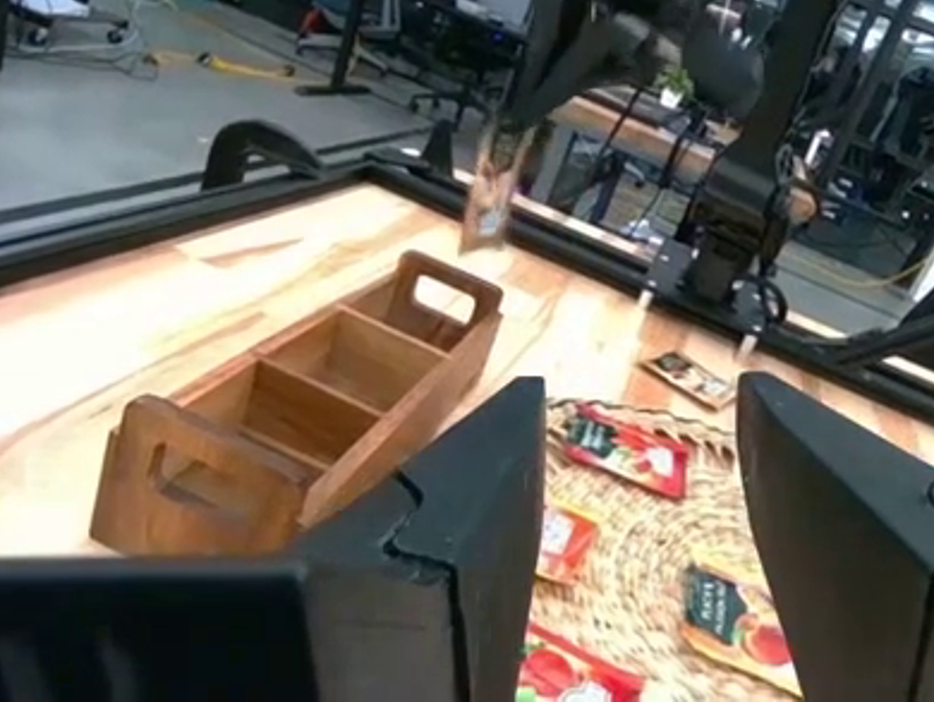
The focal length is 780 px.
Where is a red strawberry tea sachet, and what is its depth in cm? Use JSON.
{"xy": [611, 446], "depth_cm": 47.2}
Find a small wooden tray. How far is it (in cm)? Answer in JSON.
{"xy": [240, 458], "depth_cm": 26.2}
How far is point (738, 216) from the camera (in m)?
0.709
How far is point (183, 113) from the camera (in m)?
3.480
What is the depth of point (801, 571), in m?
0.083
